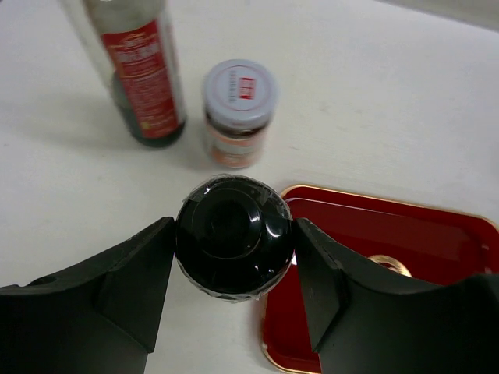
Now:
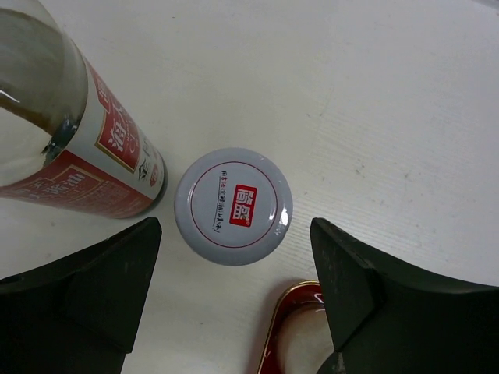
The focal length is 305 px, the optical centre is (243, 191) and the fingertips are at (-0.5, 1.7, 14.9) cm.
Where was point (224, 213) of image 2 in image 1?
[235, 93]
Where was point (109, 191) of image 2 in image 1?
[161, 81]
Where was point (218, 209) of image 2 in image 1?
[230, 91]
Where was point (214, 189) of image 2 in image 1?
[227, 80]
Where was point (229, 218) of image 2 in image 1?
[239, 95]
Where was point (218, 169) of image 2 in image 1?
[230, 69]
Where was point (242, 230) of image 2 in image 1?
[247, 101]
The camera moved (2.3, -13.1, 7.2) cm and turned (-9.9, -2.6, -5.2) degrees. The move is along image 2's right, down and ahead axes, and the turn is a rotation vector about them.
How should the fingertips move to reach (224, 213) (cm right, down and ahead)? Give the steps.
Match in image 1: (235, 93)
Lens distortion: small
Without the rotation = (235, 93) rotated by (9.9, 2.6, 5.2) degrees = (261, 31)
Parallax in y = 31 - 213 = -182 px
Pixels from centre = 31 - 191 = -160 px
Depth = (focal length · move down - pixels from centre · move ahead) / parallax = (305 · (-13.1) - (-160) · 7.2) / (-182) = (-3995.5 - (-1152)) / (-182) = -2843.5 / (-182) = 15.6 cm
Right of the camera = (x - centre x) · depth / focal length = (224 - 243) · 15.6 / 305 = -1.0 cm
Down from the camera = (y - centre y) · depth / focal length = (213 - 191) · 15.6 / 305 = 1.1 cm
From the fingertips = (right, down, depth) - fingertips = (-1.0, 1.1, 15.6) - (-0.5, 1.7, 14.9) = (-0.5, -0.6, 0.7) cm
Is that point where the fingertips would close? maybe
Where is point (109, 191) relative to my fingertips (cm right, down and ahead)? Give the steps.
Match in image 1: (161, 81)
Lens distortion: small
Without the rotation = (161, 81) rotated by (9.9, 2.6, 5.2) degrees = (183, 11)
Parallax in y = 11 - 191 = -180 px
Pixels from centre = 11 - 191 = -180 px
Depth = (focal length · move down - pixels from centre · move ahead) / parallax = (305 · (-13.1) - (-180) · 7.2) / (-180) = (-3995.5 - (-1296)) / (-180) = -2699.5 / (-180) = 15.0 cm
Right of the camera = (x - centre x) · depth / focal length = (109 - 243) · 15.0 / 305 = -6.6 cm
Down from the camera = (y - centre y) · depth / focal length = (191 - 191) · 15.0 / 305 = 0.0 cm
From the fingertips = (right, down, depth) - fingertips = (-6.6, 0.0, 15.0) - (-0.5, 1.7, 14.9) = (-6.1, -1.7, 0.1) cm
Is that point where the fingertips would close? no
